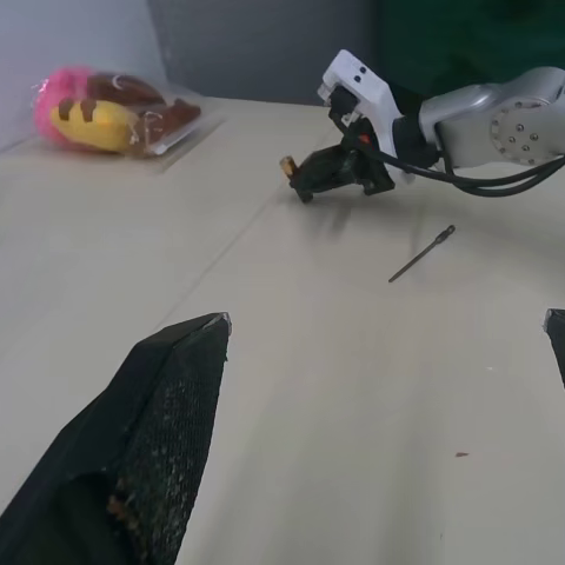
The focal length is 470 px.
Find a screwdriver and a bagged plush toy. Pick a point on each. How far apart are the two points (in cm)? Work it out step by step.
Screwdriver: at (443, 236), depth ~ 39.8 cm
Bagged plush toy: at (93, 111), depth ~ 55.1 cm
Gap across the image ~ 42.0 cm
Depth gap = 55.1 - 39.8 = 15.3 cm
Straight-line distance = sqrt(gap across the image**2 + depth gap**2) = sqrt(42.0**2 + 15.3**2) = 44.7 cm
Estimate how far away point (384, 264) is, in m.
0.38
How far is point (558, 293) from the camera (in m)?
0.34
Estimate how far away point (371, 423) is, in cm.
26.4
